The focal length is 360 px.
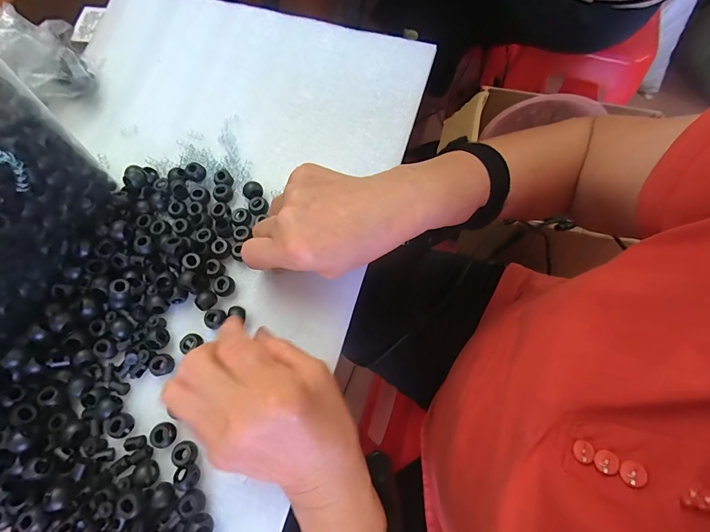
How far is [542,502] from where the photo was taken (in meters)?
0.221

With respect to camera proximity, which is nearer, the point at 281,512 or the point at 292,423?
the point at 292,423

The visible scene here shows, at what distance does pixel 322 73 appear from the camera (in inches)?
14.24

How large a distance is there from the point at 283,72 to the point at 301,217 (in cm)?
21.0

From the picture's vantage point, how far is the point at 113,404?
10.64 inches

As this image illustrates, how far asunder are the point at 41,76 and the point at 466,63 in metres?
1.068

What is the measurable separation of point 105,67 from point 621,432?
55.0 cm

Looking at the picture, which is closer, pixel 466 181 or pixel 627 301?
pixel 627 301

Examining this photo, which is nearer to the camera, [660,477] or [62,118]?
[660,477]

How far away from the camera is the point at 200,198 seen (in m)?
0.324

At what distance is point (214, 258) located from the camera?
30.6 centimetres

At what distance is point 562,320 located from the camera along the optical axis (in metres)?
0.262

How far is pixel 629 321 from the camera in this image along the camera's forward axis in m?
0.222

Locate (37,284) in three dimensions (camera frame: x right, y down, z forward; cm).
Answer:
(-25.5, 1.5, 28.5)

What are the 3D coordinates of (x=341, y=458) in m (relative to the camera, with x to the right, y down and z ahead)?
(-0.008, 0.120, 0.221)

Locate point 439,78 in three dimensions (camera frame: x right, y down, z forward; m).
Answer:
(0.278, -0.615, 1.168)

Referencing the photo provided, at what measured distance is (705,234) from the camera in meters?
0.204

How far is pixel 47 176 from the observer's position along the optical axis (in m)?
0.262

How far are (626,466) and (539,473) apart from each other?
4.9cm

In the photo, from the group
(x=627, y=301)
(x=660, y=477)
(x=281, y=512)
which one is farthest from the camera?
(x=281, y=512)

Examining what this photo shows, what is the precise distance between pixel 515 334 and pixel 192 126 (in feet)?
1.211

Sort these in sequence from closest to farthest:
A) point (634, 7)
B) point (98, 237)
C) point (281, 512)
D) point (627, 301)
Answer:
point (627, 301) → point (281, 512) → point (98, 237) → point (634, 7)

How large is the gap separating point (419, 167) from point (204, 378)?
0.208 m
